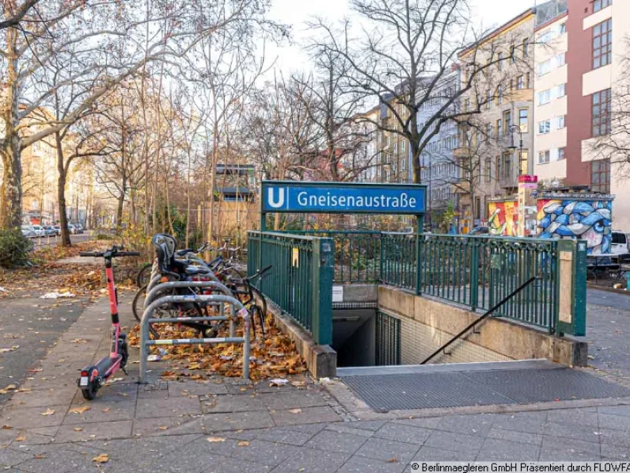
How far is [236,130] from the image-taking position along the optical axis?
597 inches

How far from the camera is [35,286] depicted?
1419 cm

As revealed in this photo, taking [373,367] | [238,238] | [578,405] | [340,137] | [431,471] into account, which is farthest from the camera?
[340,137]

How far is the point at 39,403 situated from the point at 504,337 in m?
5.07

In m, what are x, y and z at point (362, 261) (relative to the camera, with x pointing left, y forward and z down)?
(-0.88, 11.60, 0.46)

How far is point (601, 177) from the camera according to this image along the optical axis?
42837 millimetres

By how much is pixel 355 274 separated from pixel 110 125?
17.3m

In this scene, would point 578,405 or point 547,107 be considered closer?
point 578,405

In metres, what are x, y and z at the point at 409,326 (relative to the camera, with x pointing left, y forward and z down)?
(-1.53, 10.13, 1.46)

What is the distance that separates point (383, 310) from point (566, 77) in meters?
43.0

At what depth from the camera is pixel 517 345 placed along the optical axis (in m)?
7.14

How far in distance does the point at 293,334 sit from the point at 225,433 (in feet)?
8.48

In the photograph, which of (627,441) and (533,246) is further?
(533,246)

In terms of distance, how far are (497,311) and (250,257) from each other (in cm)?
430

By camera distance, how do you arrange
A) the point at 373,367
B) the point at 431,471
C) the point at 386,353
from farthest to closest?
the point at 386,353
the point at 373,367
the point at 431,471

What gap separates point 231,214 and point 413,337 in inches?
284

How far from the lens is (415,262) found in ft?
32.8

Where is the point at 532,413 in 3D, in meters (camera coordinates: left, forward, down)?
(-1.64, 4.72, 1.33)

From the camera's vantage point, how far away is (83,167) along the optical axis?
42636mm

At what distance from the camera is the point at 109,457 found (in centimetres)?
377

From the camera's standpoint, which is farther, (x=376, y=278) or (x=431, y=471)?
(x=376, y=278)

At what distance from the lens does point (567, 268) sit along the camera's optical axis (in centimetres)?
628

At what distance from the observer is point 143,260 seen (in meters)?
14.7
